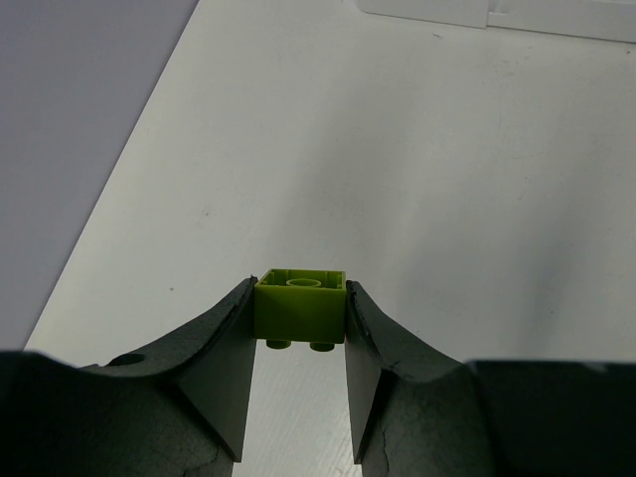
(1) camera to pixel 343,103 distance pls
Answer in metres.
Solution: approx. 0.372 metres
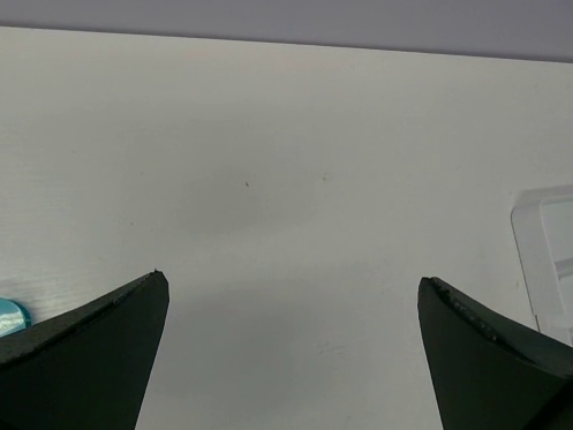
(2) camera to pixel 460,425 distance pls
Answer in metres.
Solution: approx. 0.107 metres
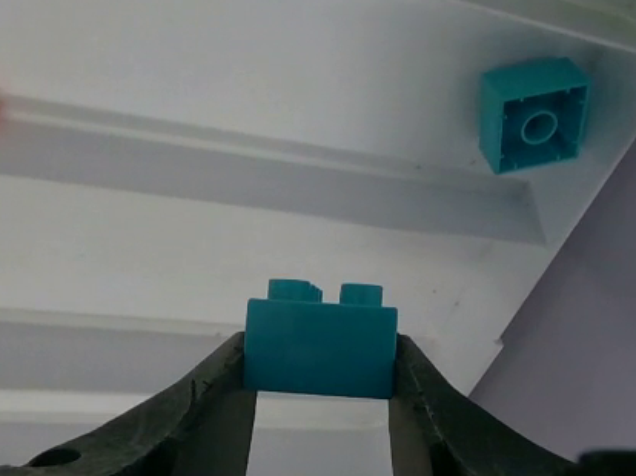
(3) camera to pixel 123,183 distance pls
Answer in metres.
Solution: approx. 0.196 metres
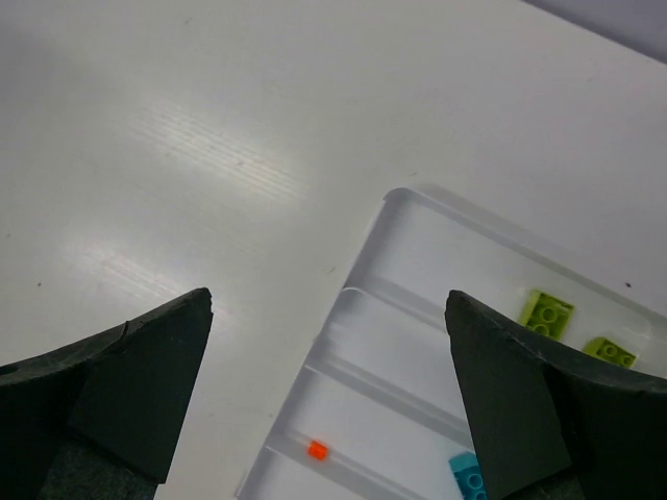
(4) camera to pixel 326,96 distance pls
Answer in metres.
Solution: approx. 0.382 metres
